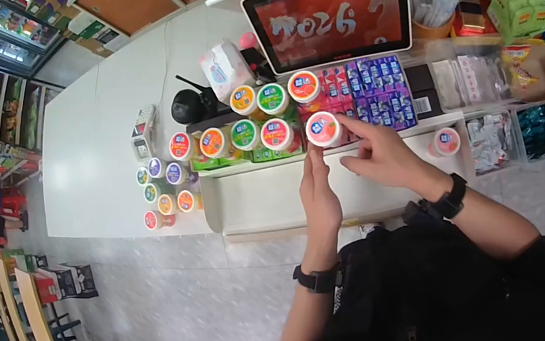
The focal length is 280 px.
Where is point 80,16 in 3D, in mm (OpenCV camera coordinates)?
(-1476, -1067, 1502)

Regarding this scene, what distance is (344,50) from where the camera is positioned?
0.450 m

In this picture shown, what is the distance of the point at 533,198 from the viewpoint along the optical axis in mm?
1087

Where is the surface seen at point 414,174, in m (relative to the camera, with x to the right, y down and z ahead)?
(0.179, 0.008, 0.327)

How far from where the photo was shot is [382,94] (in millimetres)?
502

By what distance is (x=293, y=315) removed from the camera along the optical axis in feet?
1.283

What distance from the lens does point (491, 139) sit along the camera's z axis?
550mm

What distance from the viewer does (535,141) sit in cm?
51.8

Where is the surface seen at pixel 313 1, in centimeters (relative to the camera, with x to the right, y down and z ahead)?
(9.0, -40.5, 58.9)

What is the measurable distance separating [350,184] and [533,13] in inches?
21.98

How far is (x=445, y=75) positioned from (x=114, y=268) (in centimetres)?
263.0

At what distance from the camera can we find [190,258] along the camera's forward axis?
69.47 inches

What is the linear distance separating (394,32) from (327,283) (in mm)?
414

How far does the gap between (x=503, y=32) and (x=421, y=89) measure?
24.7 centimetres

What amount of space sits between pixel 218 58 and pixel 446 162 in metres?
0.546

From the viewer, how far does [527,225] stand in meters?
0.262

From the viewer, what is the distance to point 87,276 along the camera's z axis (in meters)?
2.228

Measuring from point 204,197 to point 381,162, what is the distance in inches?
19.61
